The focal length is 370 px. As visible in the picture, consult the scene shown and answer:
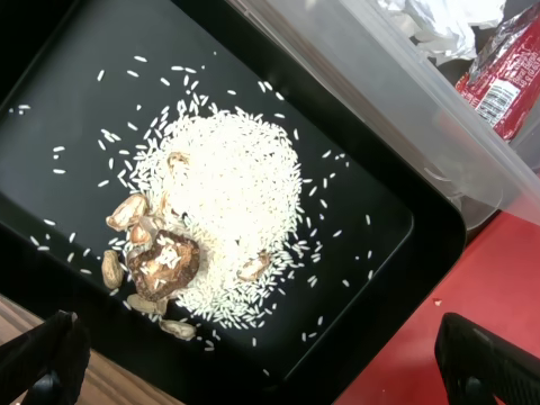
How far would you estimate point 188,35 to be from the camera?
0.684 ft

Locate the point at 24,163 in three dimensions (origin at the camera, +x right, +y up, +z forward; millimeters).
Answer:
(-144, 23, 209)

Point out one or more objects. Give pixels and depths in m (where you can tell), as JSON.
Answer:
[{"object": "red wrapper", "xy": [515, 56], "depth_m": 0.220}, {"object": "clear tub", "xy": [410, 113]}, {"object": "black tray", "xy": [15, 113], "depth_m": 0.203}]

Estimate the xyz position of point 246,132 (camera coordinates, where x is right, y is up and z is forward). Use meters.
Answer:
(-0.014, 0.043, 0.221)

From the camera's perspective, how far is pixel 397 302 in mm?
229

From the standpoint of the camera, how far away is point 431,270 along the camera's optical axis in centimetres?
22.3

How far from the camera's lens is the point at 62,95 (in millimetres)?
205

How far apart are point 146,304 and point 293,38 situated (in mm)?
184

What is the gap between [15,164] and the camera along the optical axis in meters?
0.21

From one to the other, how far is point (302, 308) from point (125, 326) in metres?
0.12

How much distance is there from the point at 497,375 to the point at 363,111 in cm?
17.5

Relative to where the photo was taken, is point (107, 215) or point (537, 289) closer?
point (107, 215)

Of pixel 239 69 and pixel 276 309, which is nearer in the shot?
pixel 239 69

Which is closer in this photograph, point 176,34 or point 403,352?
point 176,34

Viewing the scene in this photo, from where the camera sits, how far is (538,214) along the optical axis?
0.529 ft

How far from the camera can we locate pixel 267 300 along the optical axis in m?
0.24

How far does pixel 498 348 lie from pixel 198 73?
0.20 metres

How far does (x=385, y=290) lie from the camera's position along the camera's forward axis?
0.24m
